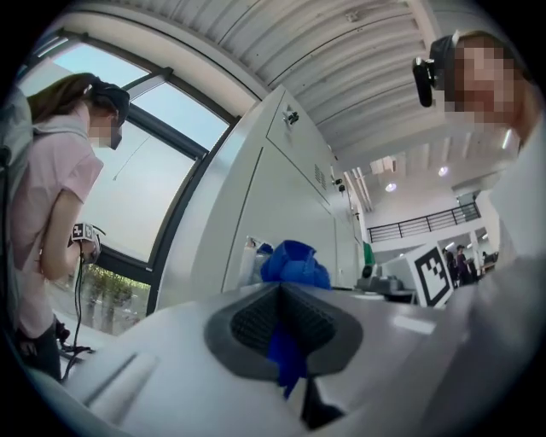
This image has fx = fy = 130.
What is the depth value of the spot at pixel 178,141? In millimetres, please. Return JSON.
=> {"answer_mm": 667}
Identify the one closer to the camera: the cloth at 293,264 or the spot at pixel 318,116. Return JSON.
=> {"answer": "cloth at 293,264"}
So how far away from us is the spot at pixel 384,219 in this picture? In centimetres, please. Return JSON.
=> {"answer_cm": 481.6}
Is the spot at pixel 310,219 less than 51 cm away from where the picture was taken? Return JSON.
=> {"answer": true}
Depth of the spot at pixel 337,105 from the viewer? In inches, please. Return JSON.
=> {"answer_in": 43.2}
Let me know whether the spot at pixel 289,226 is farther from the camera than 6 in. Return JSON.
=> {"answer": true}
